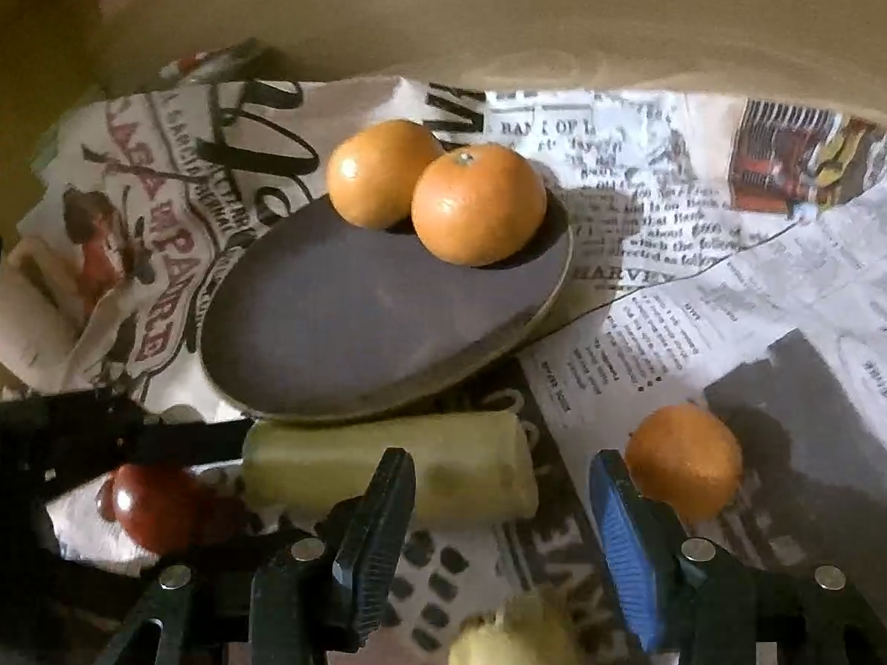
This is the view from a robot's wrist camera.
Input: Imagine someone sliding the dark plate @ x=332, y=323 over to the small orange @ x=481, y=198. Right or left, in the image? Return JSON.
Output: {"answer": "right"}
Input: For grasp planning: is the width of the small orange @ x=481, y=198 less than 3.3 cm? Return JSON.
Output: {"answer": false}
Input: Determine whether the dark plate @ x=332, y=323 is down or up from the small orange @ x=481, y=198 in the image. Return JSON.
Output: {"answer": "down"}
